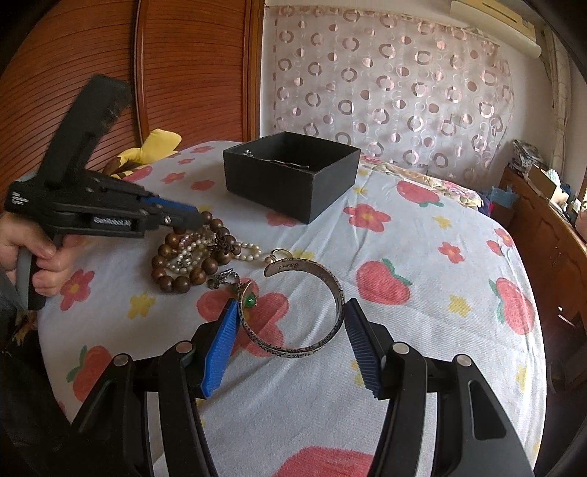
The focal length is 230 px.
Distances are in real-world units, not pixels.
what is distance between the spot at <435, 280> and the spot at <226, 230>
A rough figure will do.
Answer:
20 cm.
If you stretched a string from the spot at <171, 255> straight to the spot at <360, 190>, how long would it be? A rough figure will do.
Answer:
25 cm.
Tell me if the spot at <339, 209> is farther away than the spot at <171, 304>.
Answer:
Yes.
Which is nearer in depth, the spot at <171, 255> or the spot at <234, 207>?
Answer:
The spot at <171, 255>.
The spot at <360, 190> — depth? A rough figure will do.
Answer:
30 cm.
